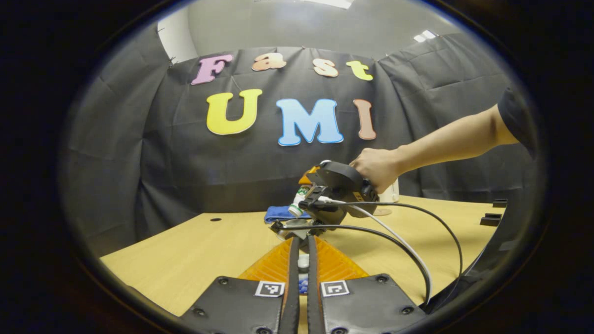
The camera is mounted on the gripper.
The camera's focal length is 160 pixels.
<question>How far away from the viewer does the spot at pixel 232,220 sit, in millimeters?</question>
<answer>Looks like 672 mm.</answer>
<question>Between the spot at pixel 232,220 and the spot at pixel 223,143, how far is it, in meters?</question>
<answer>That's roughly 0.478 m.</answer>
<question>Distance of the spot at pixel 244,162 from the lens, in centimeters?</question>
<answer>Somewhere near 82.4 cm.</answer>
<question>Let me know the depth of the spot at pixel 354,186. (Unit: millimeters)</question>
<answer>Approximately 256 mm.</answer>
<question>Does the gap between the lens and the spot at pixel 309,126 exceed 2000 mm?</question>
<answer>no</answer>
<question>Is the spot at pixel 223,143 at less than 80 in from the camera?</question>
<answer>yes</answer>
